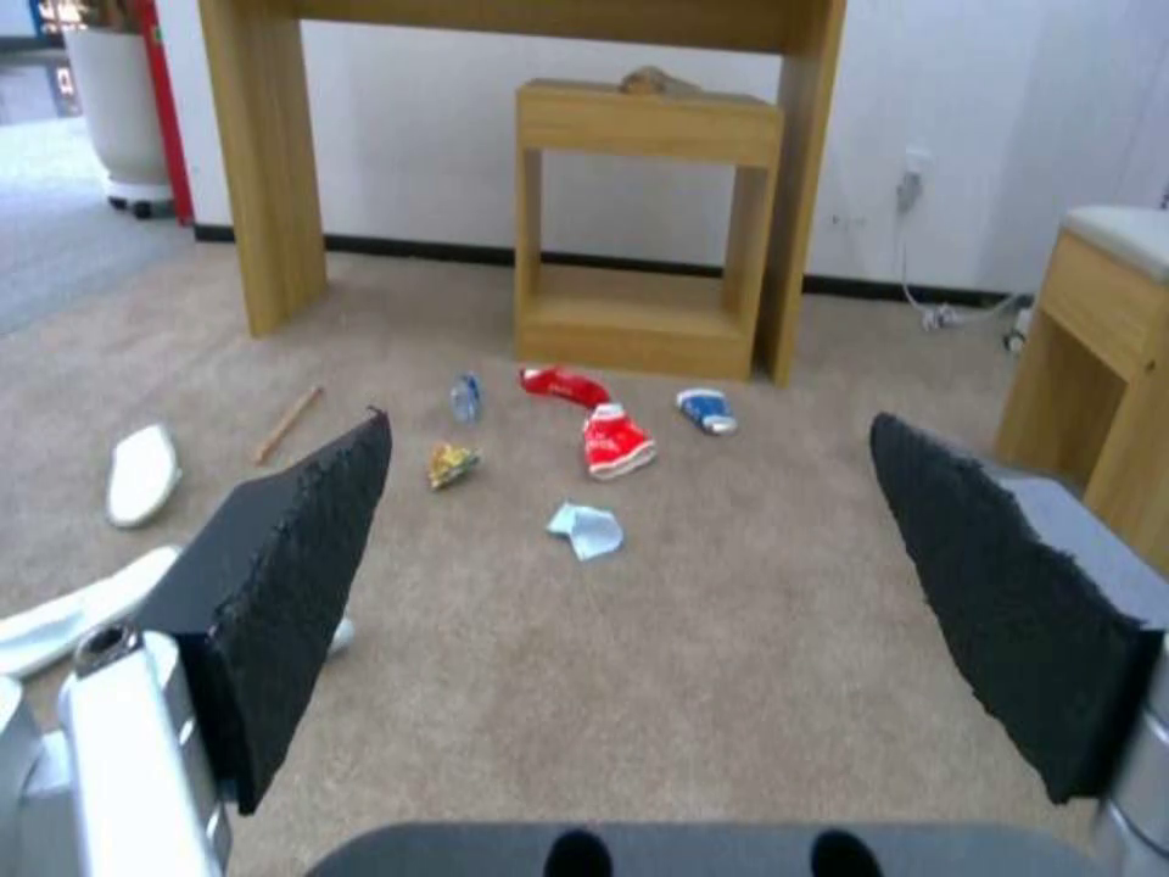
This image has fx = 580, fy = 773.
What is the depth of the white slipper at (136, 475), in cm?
97.8
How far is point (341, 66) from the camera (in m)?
1.844
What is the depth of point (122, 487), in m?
0.944
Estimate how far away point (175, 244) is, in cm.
201.7
